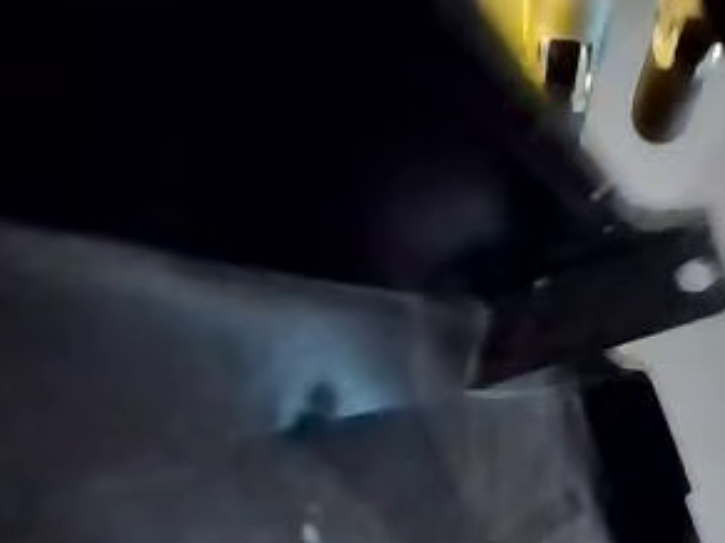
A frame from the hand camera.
Between the point at [437, 454] and the point at [275, 424], which is at greater depth? Use a full sentence. Between the point at [437, 454] and the point at [275, 424], the object deeper in the scene is the point at [437, 454].
Hey, which is nearer the camera, the point at [153, 320] or the point at [504, 496]? Use a full sentence. Of the two, the point at [153, 320] and the point at [504, 496], the one nearest the camera is the point at [153, 320].
For my depth test, please say which of the point at [524, 439] and the point at [449, 489] is the farther object. Use a full sentence. For the point at [524, 439] versus the point at [449, 489], the deeper object is the point at [524, 439].
Camera-to-point at [636, 272] range? Use a full sentence. The camera is separated from the point at [636, 272] by 0.121 m.
